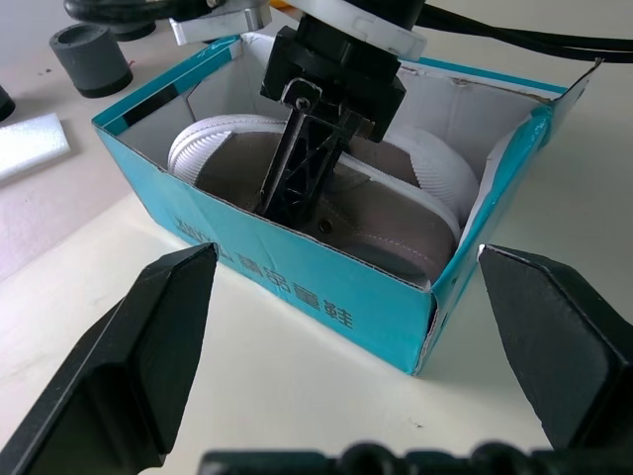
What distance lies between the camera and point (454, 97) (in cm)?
22.5

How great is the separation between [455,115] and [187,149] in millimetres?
159

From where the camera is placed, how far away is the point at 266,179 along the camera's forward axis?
0.195 m

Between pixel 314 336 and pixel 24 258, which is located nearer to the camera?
pixel 314 336

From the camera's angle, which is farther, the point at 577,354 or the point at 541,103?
the point at 541,103

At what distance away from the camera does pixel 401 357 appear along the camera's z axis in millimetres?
193

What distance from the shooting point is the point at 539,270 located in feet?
0.254

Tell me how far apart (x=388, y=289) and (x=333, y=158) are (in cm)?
6.8

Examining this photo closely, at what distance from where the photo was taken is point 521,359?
83 millimetres

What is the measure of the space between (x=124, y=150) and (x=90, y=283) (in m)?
0.104

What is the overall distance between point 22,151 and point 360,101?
367mm

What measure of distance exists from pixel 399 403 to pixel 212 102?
9.30 inches

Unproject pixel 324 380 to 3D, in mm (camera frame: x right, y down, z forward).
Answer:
(4, 75, 206)

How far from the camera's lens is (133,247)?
0.282 m

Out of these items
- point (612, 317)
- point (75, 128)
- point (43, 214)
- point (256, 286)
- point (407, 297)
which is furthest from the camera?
point (75, 128)

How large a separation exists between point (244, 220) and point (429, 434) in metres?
0.134

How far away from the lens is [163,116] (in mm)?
259

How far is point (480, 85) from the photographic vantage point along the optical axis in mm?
214

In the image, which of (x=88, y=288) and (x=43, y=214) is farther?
(x=43, y=214)

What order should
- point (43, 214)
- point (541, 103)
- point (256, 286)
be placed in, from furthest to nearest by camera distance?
point (43, 214) → point (256, 286) → point (541, 103)

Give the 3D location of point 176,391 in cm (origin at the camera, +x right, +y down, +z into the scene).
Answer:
(-2.7, 2.9, 7.3)

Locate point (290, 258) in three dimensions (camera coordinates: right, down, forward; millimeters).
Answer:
(-12, 9, 180)

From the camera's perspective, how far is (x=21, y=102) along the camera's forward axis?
447mm
